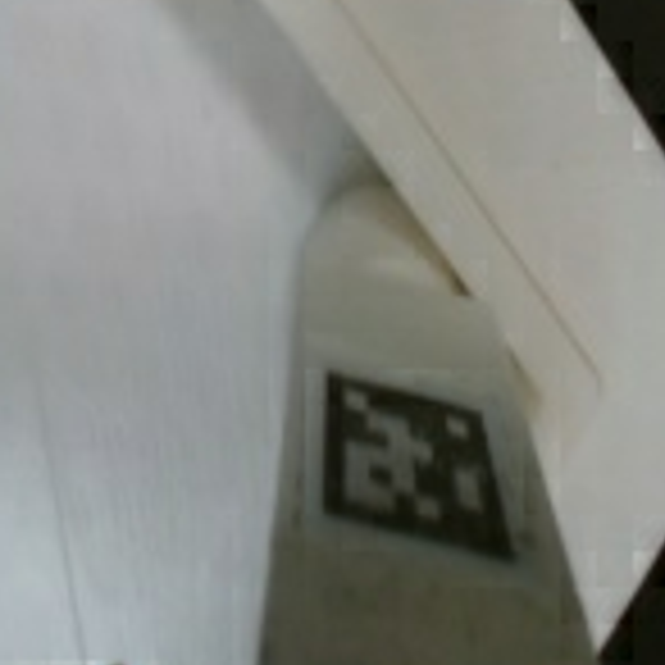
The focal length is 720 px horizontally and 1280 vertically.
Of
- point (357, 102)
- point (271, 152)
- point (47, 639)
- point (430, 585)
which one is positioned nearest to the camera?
point (430, 585)

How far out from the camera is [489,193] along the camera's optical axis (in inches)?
4.14

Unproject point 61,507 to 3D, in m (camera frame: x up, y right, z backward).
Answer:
(-0.019, -0.053, -0.145)

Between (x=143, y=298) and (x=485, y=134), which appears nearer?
(x=485, y=134)

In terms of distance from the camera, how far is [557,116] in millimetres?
103

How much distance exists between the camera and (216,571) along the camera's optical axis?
0.147 metres

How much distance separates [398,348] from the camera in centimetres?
9.7

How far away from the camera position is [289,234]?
0.132 metres

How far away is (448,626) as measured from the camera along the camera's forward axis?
6.6 centimetres

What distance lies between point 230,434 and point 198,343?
0.039 ft

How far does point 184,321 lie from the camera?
136 mm

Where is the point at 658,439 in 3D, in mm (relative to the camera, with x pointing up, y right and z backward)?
(-10, 53, -113)

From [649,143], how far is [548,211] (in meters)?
0.016

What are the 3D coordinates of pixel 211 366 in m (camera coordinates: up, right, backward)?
(-0.004, -0.023, -0.138)

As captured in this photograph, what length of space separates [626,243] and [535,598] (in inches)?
1.95

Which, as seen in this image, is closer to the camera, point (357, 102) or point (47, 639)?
point (357, 102)

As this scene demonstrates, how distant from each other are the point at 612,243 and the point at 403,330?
34 mm

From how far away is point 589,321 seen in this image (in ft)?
0.358

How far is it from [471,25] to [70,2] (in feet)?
0.223

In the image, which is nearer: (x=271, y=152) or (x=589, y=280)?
(x=589, y=280)

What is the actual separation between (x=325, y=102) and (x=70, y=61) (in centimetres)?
4.3

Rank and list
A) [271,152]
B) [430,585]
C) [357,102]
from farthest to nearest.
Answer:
[271,152]
[357,102]
[430,585]

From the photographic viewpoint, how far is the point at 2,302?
136 millimetres
